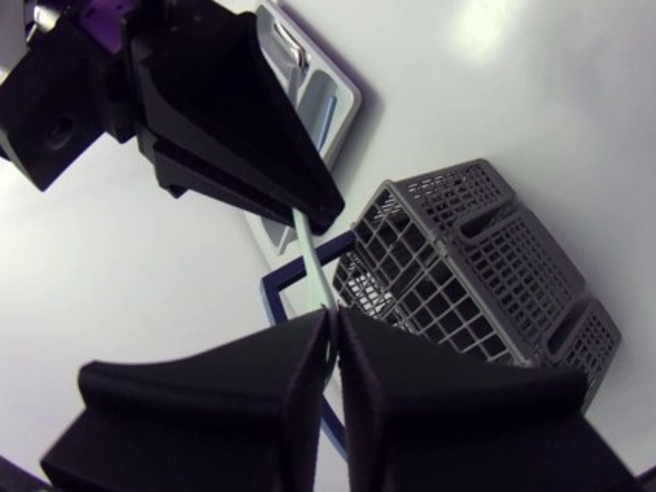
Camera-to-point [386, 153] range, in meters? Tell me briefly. Depth: 0.393 meters.
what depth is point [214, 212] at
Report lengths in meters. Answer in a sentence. It's about 0.948 meters away.
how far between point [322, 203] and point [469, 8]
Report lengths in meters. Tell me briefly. Somewhere around 0.250 meters.
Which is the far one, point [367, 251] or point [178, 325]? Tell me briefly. Point [178, 325].
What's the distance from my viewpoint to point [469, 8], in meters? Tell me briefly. Close to 0.232 meters.
